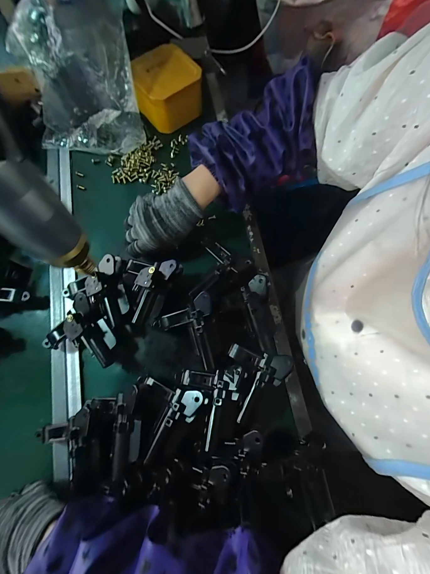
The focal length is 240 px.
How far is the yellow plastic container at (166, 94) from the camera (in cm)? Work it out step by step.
Endpoints: (166, 44), (166, 134)
Actual span ≈ 15.4 cm
Span in the image = 134 − 44 = 90 px
Distance = focal length × actual span ÷ span in the image = 240 × 15.4 ÷ 90 = 41.1 cm
